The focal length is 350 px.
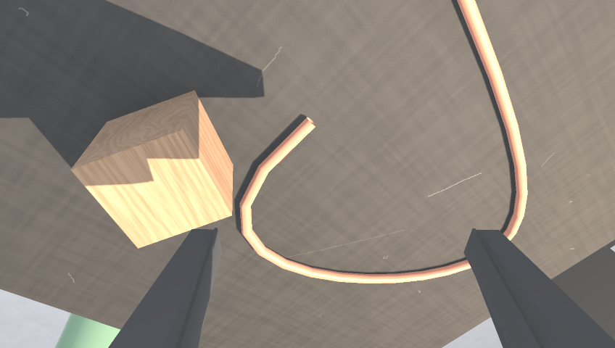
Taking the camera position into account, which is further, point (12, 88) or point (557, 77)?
point (557, 77)

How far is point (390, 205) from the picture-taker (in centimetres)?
18.7

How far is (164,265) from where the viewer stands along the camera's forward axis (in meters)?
0.18

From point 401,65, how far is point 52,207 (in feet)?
0.54

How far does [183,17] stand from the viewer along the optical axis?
0.12 m

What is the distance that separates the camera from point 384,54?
0.465 ft

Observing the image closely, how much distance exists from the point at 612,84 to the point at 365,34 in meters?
0.13

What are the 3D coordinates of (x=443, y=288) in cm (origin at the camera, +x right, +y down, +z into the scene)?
(9.3, 7.9, 23.7)

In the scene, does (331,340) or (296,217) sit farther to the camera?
(331,340)

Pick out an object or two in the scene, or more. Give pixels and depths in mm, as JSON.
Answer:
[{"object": "cube", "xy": [159, 170], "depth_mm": 112}]

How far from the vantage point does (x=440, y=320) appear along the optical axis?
258 millimetres

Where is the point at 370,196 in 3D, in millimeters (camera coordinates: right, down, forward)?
(33, 12, 181)

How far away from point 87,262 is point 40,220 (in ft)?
0.10

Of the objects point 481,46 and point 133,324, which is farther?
point 481,46

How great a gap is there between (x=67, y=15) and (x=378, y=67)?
114 mm

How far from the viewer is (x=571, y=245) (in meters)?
0.23

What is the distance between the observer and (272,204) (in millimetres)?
173

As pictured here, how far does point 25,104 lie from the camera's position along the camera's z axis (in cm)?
12.9
